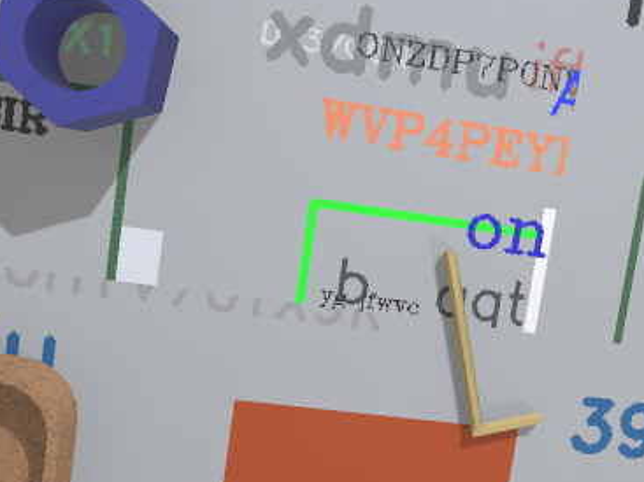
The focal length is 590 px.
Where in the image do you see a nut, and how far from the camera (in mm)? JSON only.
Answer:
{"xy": [42, 30], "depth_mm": 137}

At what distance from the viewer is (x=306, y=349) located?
0.155m

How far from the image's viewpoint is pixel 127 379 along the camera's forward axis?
156 mm

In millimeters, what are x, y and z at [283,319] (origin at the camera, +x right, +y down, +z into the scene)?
(-9, 20, 154)

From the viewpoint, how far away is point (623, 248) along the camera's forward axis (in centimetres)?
15.2

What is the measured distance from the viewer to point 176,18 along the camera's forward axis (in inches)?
5.75

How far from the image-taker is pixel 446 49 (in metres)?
0.147

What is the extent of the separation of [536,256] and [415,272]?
0.033 meters

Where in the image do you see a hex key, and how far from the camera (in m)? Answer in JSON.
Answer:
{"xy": [467, 361], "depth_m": 0.153}

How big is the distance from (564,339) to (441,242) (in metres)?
0.043

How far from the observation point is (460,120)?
0.149 meters

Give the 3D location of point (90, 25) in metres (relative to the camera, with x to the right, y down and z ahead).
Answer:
(-0.055, -0.052, 0.146)

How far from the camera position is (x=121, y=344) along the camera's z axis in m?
0.155

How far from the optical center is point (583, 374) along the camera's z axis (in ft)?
0.513
